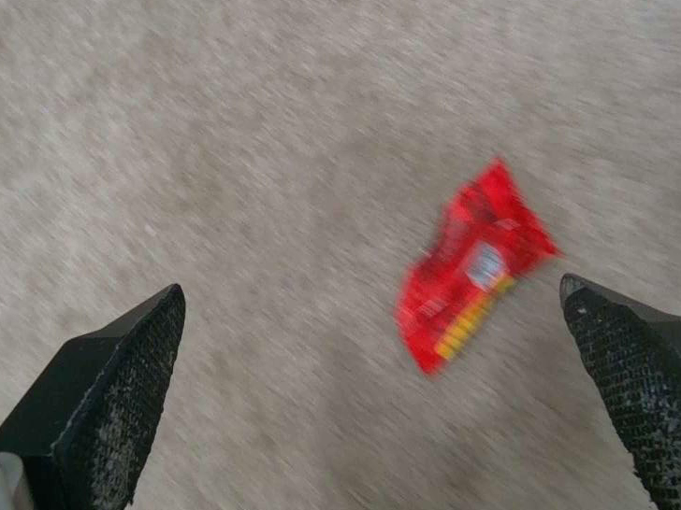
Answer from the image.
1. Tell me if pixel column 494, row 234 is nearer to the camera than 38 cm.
Yes.
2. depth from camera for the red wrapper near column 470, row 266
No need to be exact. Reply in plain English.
Close to 21 cm.
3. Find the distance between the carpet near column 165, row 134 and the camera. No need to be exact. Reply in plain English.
That's 28 cm.
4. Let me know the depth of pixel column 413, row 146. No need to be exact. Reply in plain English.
About 24 cm.
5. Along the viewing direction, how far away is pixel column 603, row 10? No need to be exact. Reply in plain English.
Around 25 cm.
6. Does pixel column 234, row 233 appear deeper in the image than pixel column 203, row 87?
No.
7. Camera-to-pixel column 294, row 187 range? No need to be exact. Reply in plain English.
About 25 cm.
